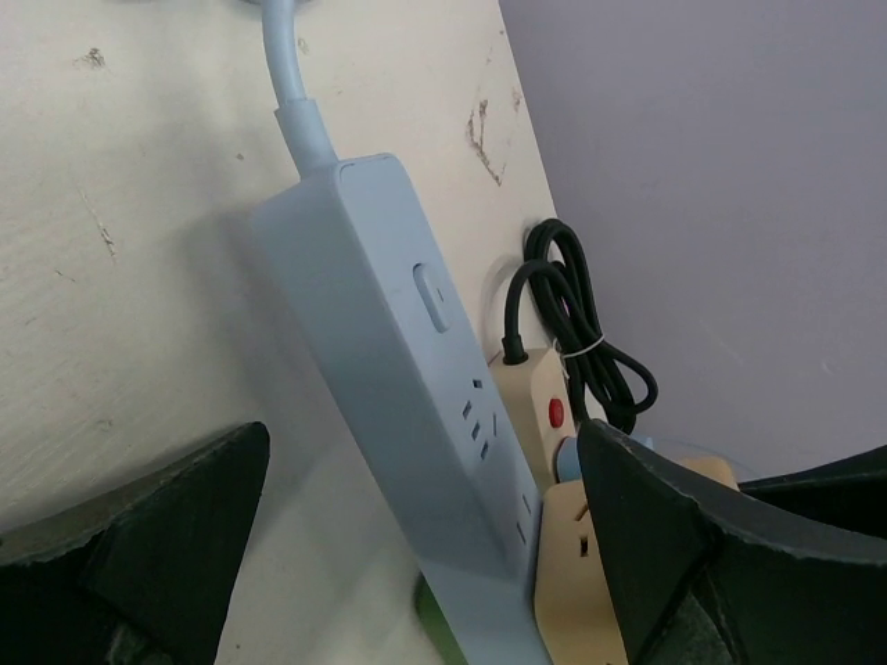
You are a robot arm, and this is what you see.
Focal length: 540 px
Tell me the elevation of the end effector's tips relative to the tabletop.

43mm

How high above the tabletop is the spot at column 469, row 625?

50mm

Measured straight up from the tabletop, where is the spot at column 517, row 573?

67mm

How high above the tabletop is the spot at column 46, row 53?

0mm

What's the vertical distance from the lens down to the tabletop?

126mm

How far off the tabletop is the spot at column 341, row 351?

43mm

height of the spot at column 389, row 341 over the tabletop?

55mm

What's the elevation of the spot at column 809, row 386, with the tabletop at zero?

156mm

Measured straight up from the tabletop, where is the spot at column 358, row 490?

0mm

